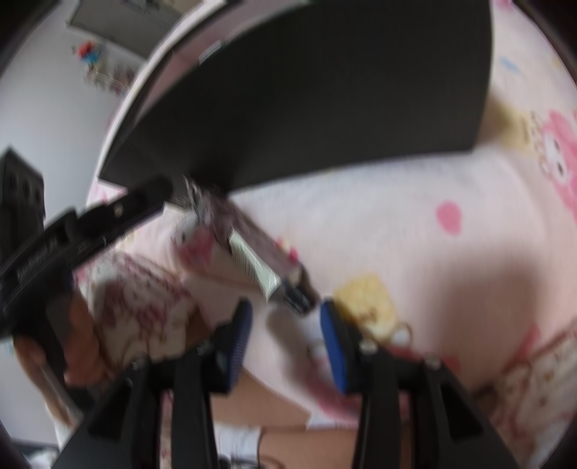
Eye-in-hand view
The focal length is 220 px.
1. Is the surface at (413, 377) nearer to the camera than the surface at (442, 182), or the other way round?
surface at (413, 377)
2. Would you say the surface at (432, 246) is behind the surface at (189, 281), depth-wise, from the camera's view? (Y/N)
N
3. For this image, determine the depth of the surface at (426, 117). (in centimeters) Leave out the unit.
7.6
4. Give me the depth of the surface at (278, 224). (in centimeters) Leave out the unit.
14.0
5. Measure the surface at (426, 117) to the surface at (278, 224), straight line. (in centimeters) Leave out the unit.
10.6
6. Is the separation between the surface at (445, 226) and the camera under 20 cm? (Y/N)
Y
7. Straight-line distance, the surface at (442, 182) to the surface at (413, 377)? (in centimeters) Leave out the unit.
9.4
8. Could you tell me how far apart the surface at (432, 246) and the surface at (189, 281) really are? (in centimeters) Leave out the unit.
18.4
